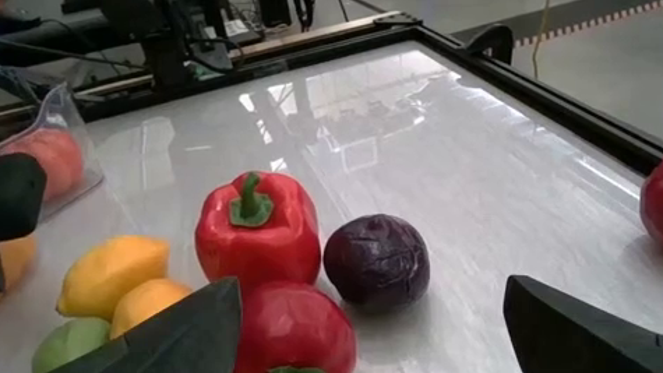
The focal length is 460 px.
**Question:** I need the approach-axis distance from the fingertips to the tomato at (x=292, y=342). I need it in meters. Return JSON.
**Answer:** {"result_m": 0.078}

**Question:** I need the approach-axis distance from the fingertips to the red pepper at (x=253, y=232). I need it in meters. Return JSON.
**Answer:** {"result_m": 0.146}

**Question:** The tomato at (x=292, y=342) — how much sideways and how much up or down to line up in meters? Return JSON. Use signs: + is right and up.
**Answer:** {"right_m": -0.030, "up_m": -0.068}

